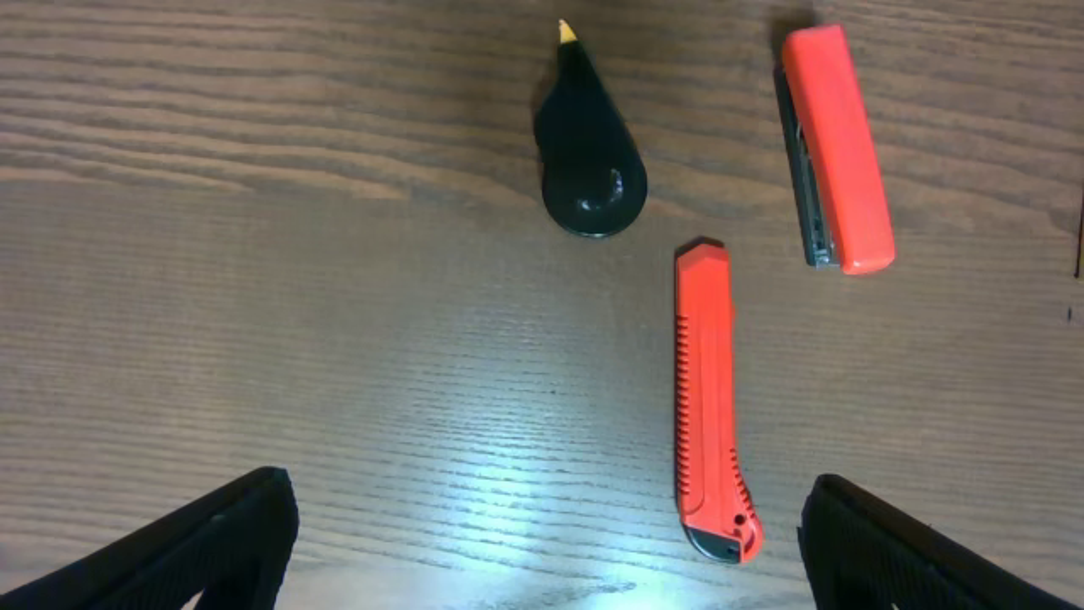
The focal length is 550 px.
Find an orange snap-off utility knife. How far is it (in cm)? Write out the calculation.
Pixel: (720, 519)
Opposite edges: (687, 250), (726, 559)
Size in pixels = √((726 - 687)² + (559 - 250)²) = 311 px
Real size ≈ 14.5 cm
Depth = focal length · real size / size in pixels = 550 · 14.5 / 311 = 25.6 cm
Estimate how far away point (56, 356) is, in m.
0.272
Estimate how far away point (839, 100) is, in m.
0.220
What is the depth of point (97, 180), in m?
0.265
